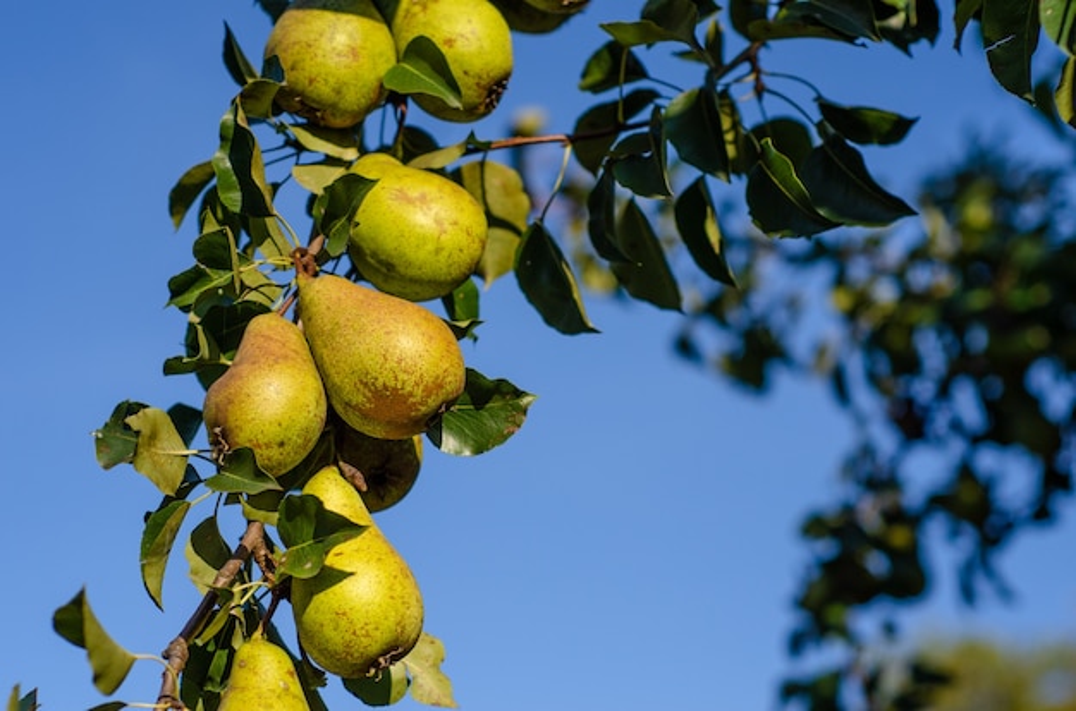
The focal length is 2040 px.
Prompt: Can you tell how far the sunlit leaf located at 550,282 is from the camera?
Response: about 110.0 cm

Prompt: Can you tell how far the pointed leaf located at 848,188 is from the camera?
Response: about 108.0 cm

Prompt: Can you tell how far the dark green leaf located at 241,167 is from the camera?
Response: about 97.6 cm

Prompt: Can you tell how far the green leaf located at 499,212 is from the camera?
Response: about 112.1 cm

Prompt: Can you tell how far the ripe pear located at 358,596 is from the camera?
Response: about 88.4 cm

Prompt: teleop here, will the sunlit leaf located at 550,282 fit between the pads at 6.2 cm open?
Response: yes

